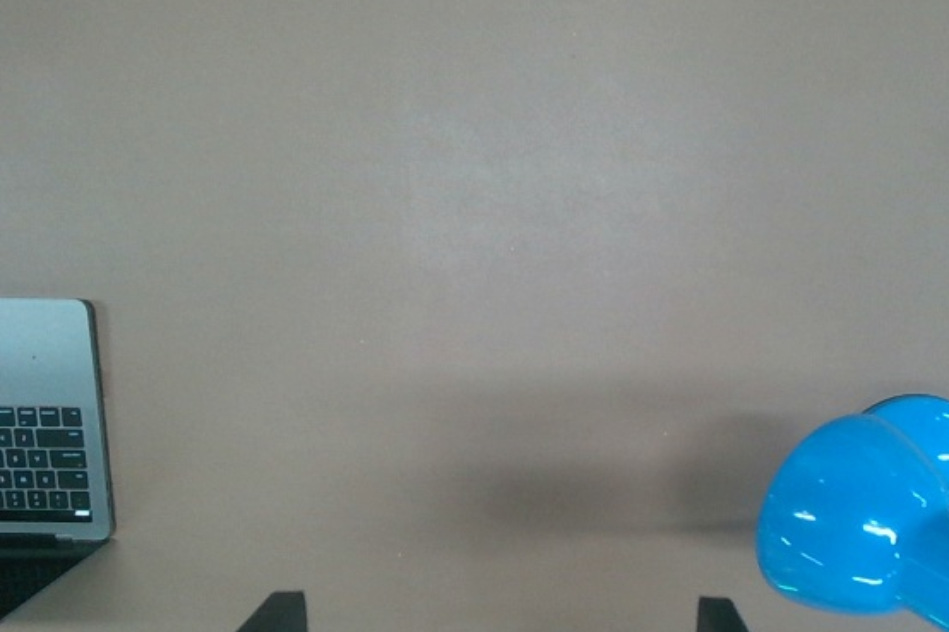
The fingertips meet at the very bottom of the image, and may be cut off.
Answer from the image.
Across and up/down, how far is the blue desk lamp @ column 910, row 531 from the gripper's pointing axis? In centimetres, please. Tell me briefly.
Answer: It's 18.7 centimetres to the right and 3.8 centimetres down.
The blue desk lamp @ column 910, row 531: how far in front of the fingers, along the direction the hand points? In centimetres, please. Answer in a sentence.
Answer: Measured along the approach axis, the fingertips are short of the blue desk lamp @ column 910, row 531 by 15.2 centimetres.
